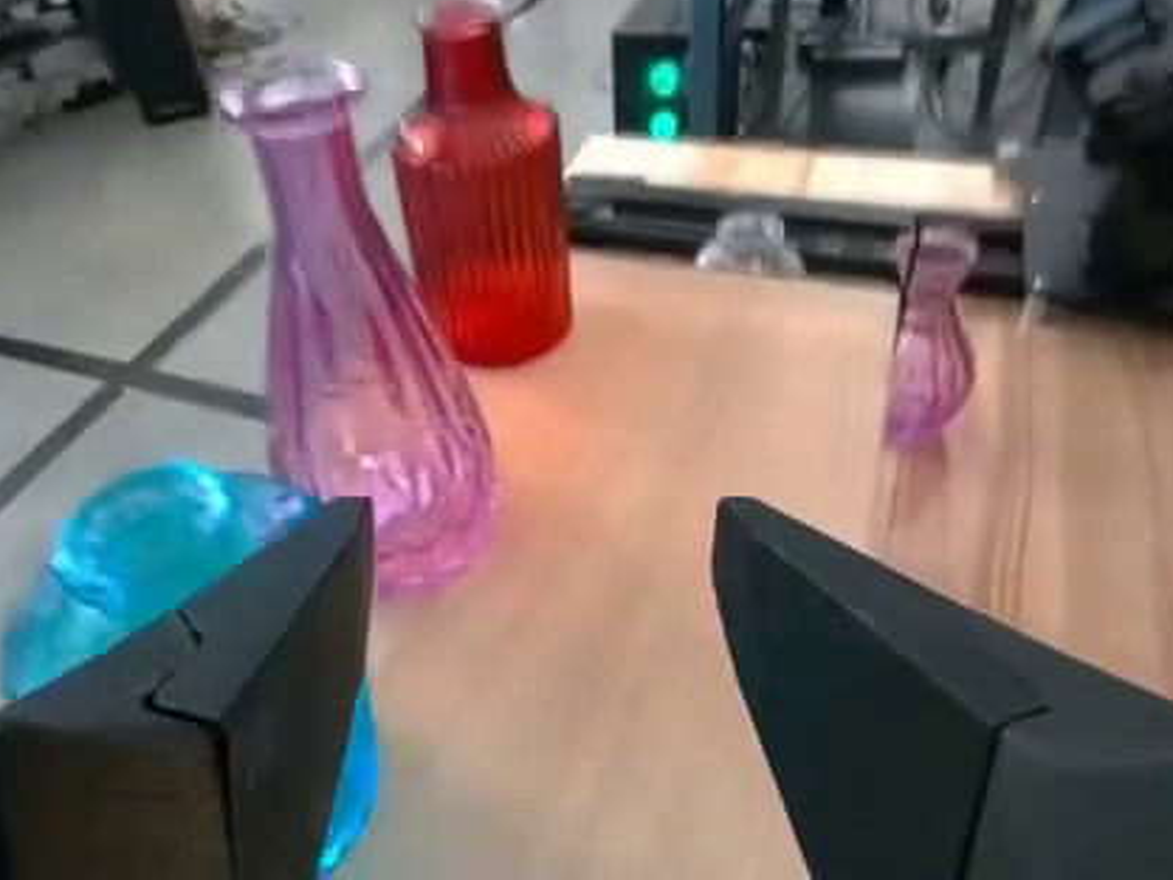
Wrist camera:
1. Seen from the camera, in which direction would pushing the red vase at (477, 150) sideways never bring it nearer to the small blue vase at (181, 517): right or left?
Right
2. Turning the picture a quarter turn clockwise, is the red vase at (477, 150) then below or above the small blue vase at (181, 517)?
Below
3. Would it be incorrect to say the pink vase at (376, 427) sits farther from the lens than the small blue vase at (181, 517)?
No
4. If the small blue vase at (181, 517) were put where the red vase at (477, 150) is and the red vase at (477, 150) where the small blue vase at (181, 517) is, would the red vase at (477, 150) be moving away from the camera?
No
5. Suppose you tipped the photo onto its side so its top edge faced right. Which of the pink vase at (376, 427) or the red vase at (477, 150) would sit nearer the right edge?
The red vase
